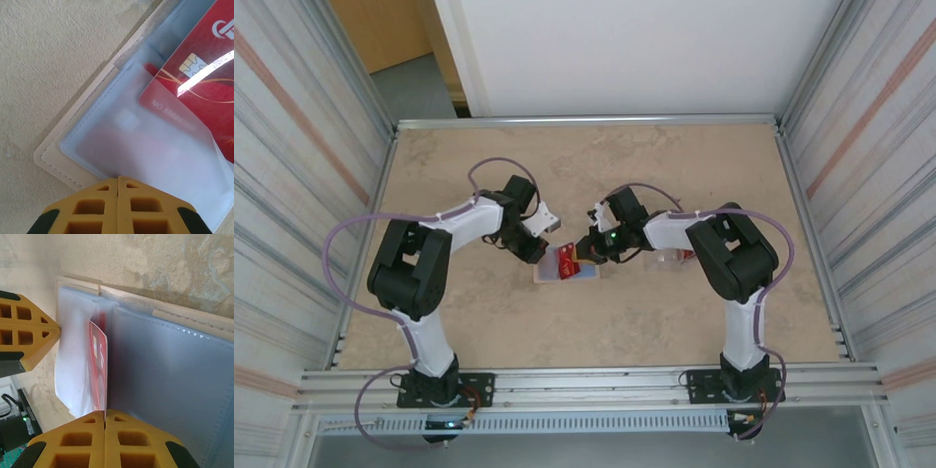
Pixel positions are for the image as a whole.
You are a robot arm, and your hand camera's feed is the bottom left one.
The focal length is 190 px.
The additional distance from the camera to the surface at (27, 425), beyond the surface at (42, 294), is 8.0 in.
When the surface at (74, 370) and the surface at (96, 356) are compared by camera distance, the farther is the surface at (74, 370).
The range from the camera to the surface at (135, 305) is 3.6 in.
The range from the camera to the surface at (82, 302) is 4.7 in.
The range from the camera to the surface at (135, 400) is 4.0 in.
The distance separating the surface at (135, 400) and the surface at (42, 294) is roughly 5.9 in.
